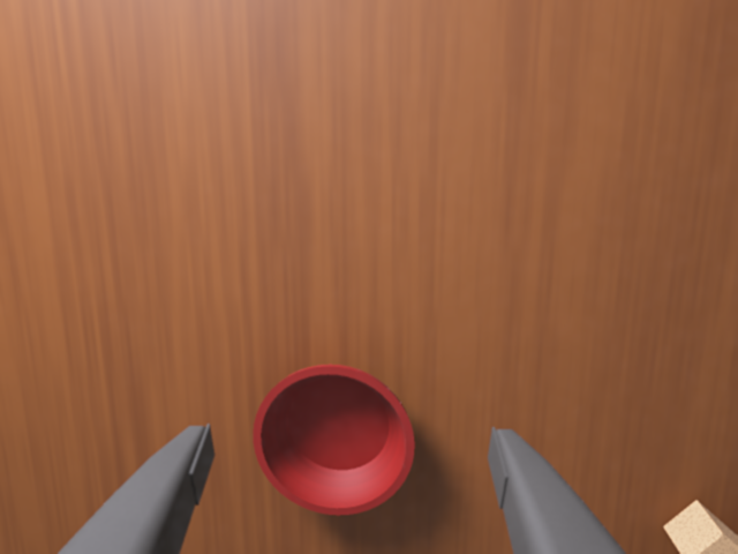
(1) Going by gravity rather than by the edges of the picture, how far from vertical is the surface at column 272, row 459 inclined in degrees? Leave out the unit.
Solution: 19
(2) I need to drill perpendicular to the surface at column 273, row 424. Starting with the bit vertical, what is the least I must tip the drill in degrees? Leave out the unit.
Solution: 61
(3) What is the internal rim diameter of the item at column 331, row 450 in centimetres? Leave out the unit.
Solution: 7
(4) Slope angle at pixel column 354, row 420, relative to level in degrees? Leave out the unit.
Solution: 0
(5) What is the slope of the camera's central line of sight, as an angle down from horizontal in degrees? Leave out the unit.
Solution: 76
